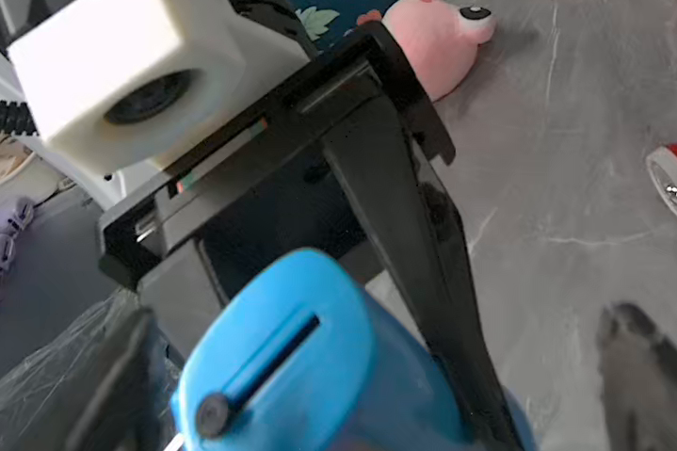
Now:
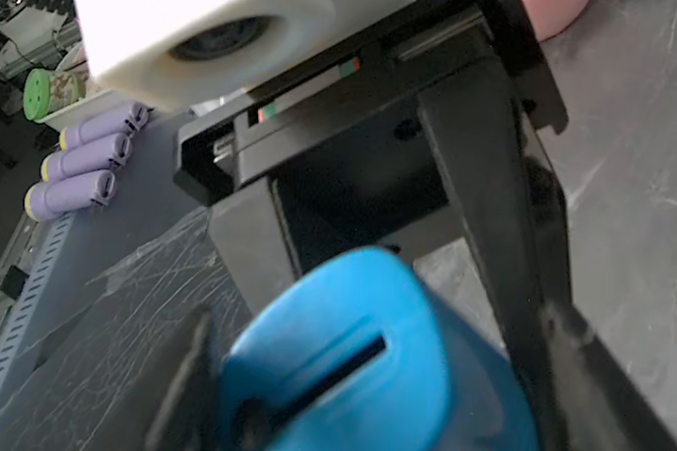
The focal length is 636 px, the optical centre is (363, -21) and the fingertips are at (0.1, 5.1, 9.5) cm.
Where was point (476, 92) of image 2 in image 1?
[373, 126]
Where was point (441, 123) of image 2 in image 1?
[345, 159]
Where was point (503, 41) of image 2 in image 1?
[390, 84]
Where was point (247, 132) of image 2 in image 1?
[168, 204]
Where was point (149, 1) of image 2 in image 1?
[88, 68]
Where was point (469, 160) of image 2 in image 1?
[373, 186]
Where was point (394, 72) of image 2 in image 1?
[299, 124]
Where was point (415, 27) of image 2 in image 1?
[313, 83]
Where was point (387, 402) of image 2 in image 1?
[323, 367]
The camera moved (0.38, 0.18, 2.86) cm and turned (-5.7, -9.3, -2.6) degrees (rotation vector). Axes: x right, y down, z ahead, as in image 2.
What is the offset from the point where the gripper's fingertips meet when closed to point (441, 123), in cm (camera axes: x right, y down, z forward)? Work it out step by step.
In image 1: (345, 159)
Lens distortion: small, but non-square pixels can throw off triangulation
Depth by eye ≈ 14.2 cm
Right of the camera ≈ 1.7 cm
Down from the camera ≈ 3.0 cm
Offset = (right, down, depth) − fingertips = (1.7, 3.0, 14.2) − (0.1, 5.1, 9.5) = (1.6, -2.1, 4.7) cm
Between the fingers? no
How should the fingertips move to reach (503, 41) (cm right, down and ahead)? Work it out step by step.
In image 1: (390, 84)
Lens distortion: small, but non-square pixels can throw off triangulation
Depth by eye ≈ 16.2 cm
Right of the camera = (x − centre x) × depth ÷ focal length = (503 − 363) × 16.2 ÷ 636 = 3.6 cm
Down from the camera = (y − centre y) × depth ÷ focal length = (41 − (-21)) × 16.2 ÷ 636 = 1.6 cm
Offset = (right, down, depth) − fingertips = (3.6, 1.6, 16.2) − (0.1, 5.1, 9.5) = (3.5, -3.5, 6.7) cm
Between the fingers? no
